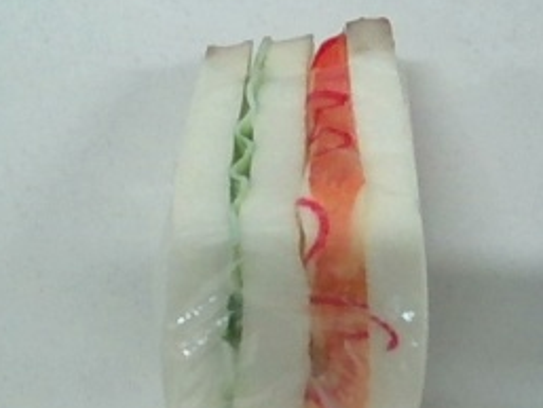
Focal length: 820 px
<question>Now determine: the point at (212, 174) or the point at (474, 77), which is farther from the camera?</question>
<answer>The point at (474, 77).</answer>
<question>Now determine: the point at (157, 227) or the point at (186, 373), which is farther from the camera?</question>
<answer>The point at (157, 227).</answer>
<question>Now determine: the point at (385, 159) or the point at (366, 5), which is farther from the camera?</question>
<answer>The point at (366, 5).</answer>
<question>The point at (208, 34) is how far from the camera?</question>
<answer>Approximately 0.235 m.</answer>
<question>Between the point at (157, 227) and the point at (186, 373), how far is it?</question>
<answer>Approximately 0.108 m.</answer>
